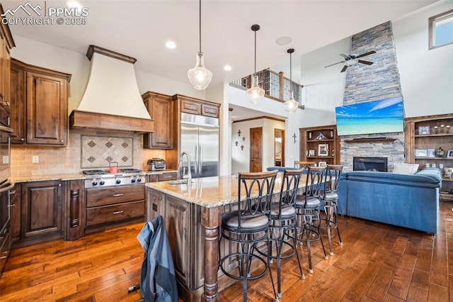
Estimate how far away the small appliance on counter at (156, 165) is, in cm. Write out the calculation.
Edge pixels: (146, 164), (166, 164)
True size: about 38.9 cm
Size in pixels = 166 - 146 = 20 px
Focal length: about 200 px
Depth = focal length * true size / size in pixels = 200 * 38.9 / 20 = 389.0 cm
